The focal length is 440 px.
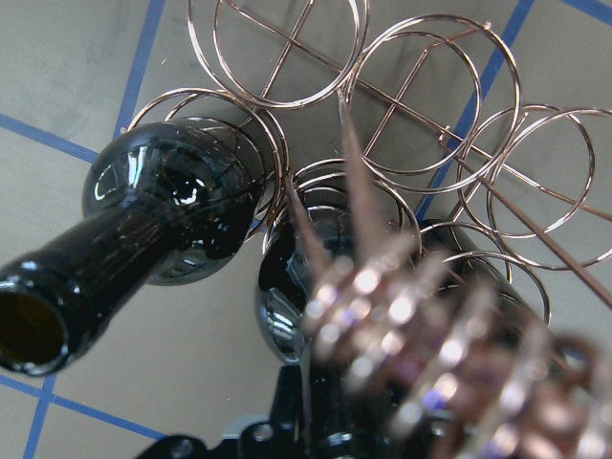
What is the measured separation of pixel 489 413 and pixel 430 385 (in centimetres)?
1.8

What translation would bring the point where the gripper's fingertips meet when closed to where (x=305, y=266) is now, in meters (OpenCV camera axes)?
(-0.013, -0.043, 0.025)

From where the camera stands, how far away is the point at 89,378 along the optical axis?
409 millimetres

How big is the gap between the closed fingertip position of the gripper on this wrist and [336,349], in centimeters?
2.5

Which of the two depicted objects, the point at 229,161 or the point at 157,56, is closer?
the point at 229,161

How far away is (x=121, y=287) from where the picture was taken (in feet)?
0.406

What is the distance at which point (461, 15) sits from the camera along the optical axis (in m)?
0.307

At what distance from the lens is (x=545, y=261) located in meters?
0.360

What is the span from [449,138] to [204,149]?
0.692 ft

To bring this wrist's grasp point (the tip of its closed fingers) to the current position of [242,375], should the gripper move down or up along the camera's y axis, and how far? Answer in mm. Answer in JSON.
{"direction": "down", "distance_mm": 76}

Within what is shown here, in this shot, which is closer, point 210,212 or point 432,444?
point 432,444

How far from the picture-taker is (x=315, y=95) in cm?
31.7

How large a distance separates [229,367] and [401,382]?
29.1 cm

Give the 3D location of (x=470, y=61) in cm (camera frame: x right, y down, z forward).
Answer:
(11.3, -11.7, 31.4)

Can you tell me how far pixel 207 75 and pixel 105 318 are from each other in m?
0.252

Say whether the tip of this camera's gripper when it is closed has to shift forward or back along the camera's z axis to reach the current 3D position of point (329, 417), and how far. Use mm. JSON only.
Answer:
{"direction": "back", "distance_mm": 44}

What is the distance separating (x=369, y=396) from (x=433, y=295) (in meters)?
0.090

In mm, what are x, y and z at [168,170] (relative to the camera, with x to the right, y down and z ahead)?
(-56, -22, 173)

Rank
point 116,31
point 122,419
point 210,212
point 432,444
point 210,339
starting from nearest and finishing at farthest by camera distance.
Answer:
point 432,444 → point 210,212 → point 116,31 → point 210,339 → point 122,419

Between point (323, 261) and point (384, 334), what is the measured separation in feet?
0.154

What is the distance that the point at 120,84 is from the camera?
1.082ft

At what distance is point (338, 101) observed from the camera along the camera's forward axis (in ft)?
1.071

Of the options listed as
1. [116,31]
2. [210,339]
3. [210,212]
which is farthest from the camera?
[210,339]

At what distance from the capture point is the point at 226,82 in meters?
0.326

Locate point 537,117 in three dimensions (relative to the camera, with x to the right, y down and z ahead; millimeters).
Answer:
(167, -81, 325)

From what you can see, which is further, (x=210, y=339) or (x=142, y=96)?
(x=210, y=339)

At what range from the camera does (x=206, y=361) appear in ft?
1.312
